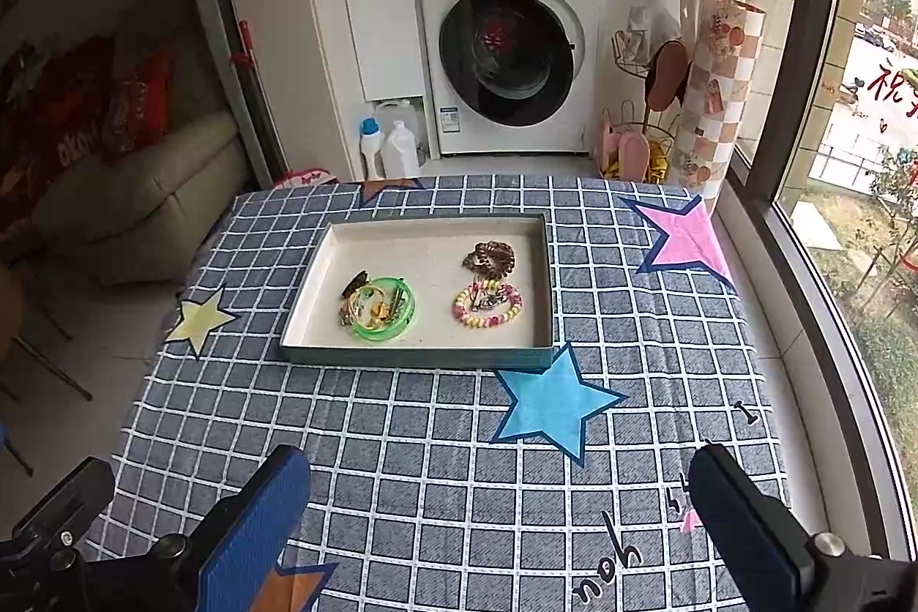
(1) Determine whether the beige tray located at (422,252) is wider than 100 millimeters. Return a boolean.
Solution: true
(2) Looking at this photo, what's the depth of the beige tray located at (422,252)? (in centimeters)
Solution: 56.5
